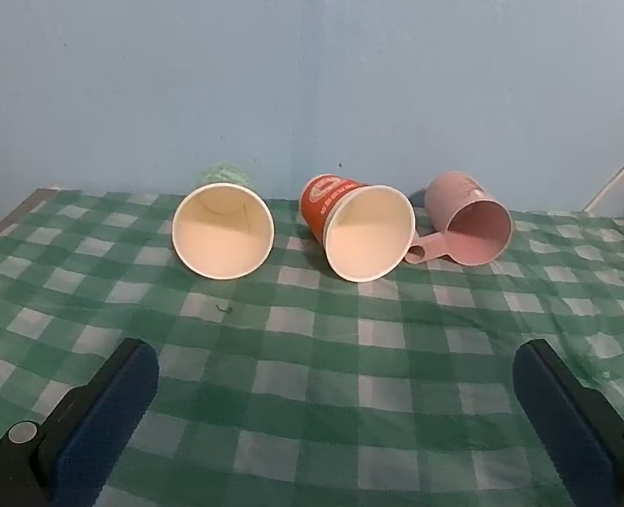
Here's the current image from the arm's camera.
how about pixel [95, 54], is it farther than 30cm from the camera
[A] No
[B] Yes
B
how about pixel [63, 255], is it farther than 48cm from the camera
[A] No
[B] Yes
A
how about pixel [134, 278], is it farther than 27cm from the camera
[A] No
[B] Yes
B
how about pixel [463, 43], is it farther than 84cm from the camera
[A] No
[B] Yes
A
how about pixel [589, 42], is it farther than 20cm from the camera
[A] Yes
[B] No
A
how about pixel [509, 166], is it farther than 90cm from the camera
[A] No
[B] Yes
A
